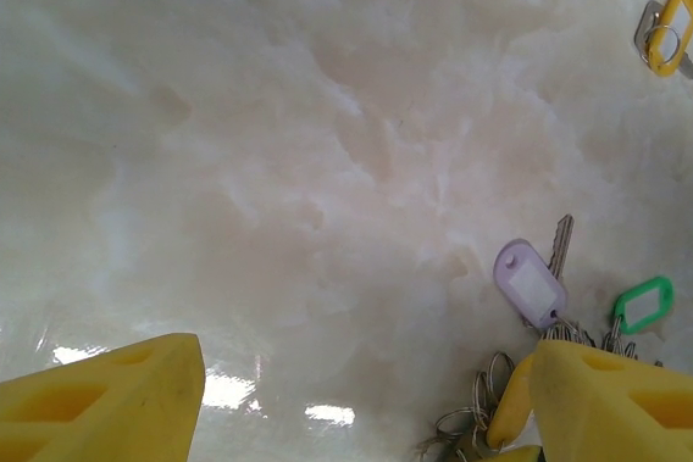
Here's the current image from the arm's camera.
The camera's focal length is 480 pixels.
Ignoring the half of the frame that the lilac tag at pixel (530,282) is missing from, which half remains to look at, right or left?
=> Right.
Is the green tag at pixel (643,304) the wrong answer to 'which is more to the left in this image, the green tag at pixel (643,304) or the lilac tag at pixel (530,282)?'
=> Yes.
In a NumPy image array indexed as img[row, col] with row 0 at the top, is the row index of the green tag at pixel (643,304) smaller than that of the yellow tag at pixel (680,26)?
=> No.
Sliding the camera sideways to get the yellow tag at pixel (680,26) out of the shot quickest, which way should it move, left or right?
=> Left.
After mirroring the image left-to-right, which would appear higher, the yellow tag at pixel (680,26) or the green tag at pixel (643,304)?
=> The yellow tag.
